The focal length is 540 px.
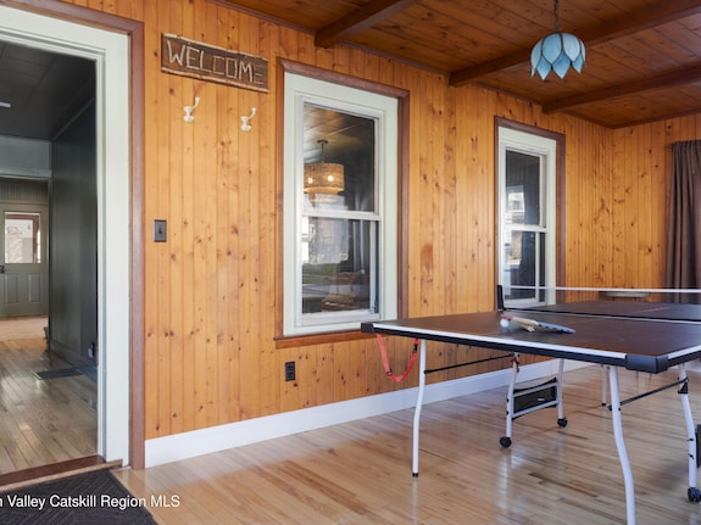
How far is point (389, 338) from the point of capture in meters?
3.96

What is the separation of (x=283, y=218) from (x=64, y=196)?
409 centimetres

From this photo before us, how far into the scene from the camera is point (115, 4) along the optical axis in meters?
2.73

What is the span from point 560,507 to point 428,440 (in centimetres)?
99

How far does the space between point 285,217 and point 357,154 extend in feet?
2.72

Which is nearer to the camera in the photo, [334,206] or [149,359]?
[149,359]

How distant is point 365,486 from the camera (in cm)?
259

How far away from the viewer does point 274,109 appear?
3.32 m

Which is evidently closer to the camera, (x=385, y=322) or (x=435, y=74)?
(x=385, y=322)

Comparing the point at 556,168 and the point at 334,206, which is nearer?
the point at 334,206

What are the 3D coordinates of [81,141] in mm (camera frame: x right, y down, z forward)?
(-2781, -1246, 5551)

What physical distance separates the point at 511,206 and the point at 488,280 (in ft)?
2.69

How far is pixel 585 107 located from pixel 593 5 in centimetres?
229

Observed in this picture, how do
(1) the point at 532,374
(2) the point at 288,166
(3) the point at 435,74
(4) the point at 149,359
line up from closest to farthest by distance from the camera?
(4) the point at 149,359 → (2) the point at 288,166 → (3) the point at 435,74 → (1) the point at 532,374

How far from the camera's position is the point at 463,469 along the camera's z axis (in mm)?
2809

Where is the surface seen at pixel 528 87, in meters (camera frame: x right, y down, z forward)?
(1.54, -1.52, 4.72)

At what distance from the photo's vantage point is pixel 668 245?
18.9 feet

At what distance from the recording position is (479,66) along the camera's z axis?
414 centimetres

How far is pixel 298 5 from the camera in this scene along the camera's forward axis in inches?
124

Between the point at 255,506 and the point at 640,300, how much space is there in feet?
16.3

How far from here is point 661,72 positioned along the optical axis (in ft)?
14.4

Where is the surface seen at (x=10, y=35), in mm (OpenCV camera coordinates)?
(-1573, -1048, 2481)

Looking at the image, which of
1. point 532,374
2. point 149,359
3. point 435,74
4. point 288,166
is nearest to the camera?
point 149,359
